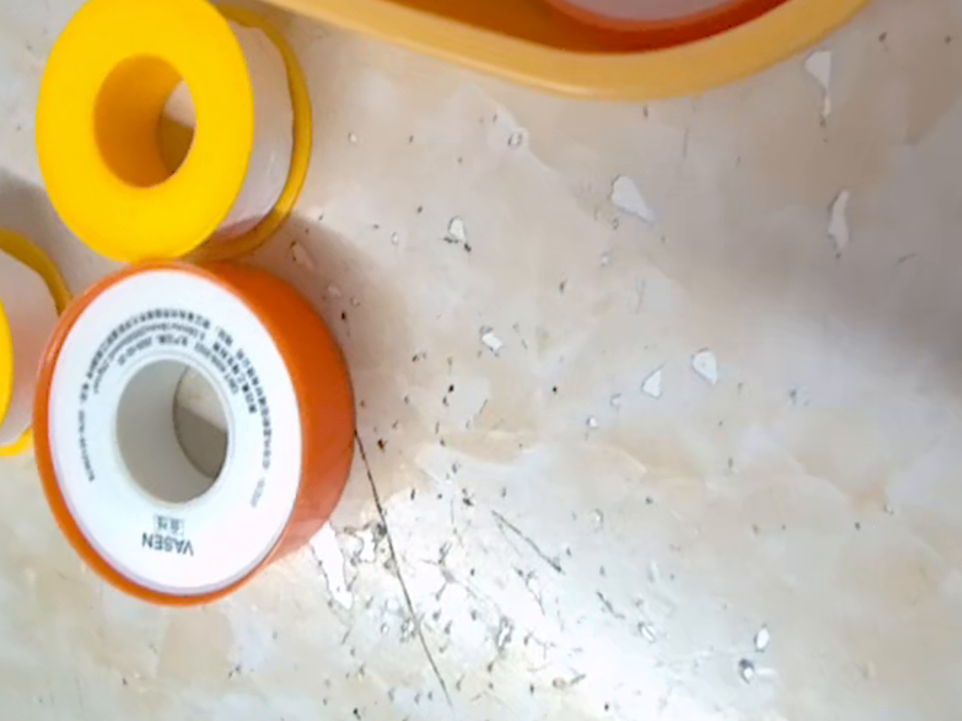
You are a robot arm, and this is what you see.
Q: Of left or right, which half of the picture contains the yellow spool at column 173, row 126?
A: left
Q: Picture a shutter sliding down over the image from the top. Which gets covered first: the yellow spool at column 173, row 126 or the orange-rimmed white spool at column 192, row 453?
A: the yellow spool
